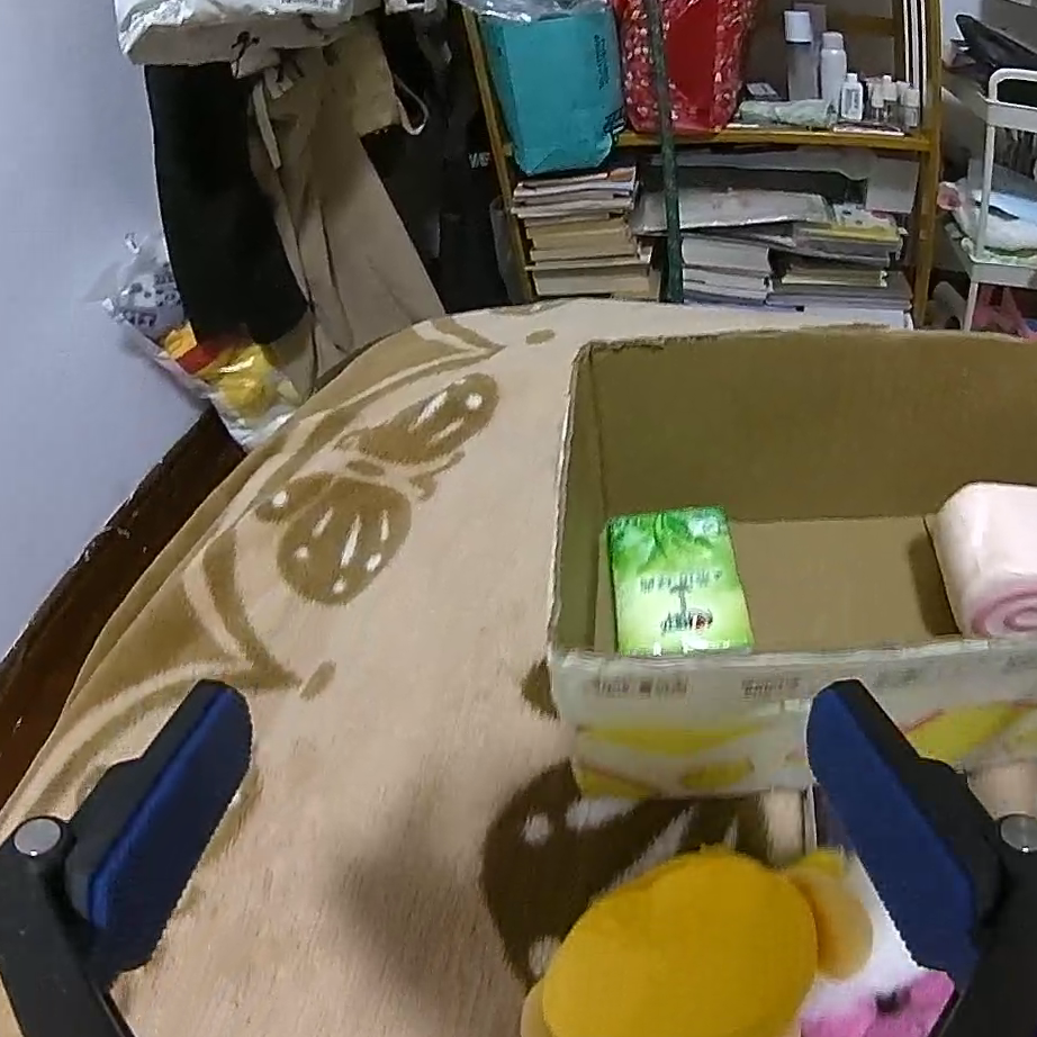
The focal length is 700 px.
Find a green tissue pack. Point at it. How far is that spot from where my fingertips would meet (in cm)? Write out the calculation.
Where the fingertips would meet: at (528, 672), depth ≈ 13.1 cm
Green tissue pack: at (678, 582), depth ≈ 27.2 cm
Ahead = object depth - fingertip depth = 27.2 - 13.1 = 14.1 cm
Right of the fingertips ≈ 6.0 cm
Down from the fingertips ≈ 0.1 cm
Total distance = sqrt(ahead^2 + right^2 + down^2) = sqrt(14.1^2 + 6.0^2 + 0.1^2) = 15.3 cm
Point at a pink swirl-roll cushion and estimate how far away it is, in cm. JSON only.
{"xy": [1021, 559], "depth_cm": 22.6}
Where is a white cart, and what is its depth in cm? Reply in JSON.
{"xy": [1036, 208], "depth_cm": 74.6}
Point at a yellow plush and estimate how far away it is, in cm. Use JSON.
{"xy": [676, 973], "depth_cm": 15.7}
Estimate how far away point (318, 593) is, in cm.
36.7
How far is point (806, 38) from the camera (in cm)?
82.8
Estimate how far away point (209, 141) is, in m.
0.823
